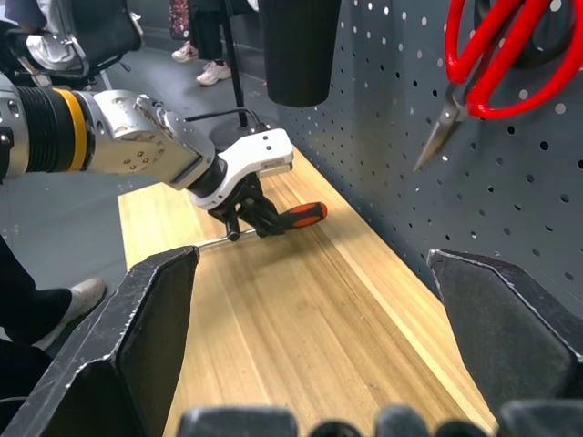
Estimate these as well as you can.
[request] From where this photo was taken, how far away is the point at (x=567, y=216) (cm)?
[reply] 21.2
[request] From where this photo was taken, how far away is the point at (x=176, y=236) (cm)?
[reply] 45.7
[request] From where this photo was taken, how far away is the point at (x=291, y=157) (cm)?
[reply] 36.7
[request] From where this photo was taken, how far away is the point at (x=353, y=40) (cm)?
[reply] 35.5
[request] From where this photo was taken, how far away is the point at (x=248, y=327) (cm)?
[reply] 34.7
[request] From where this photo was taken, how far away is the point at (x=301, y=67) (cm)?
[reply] 30.9
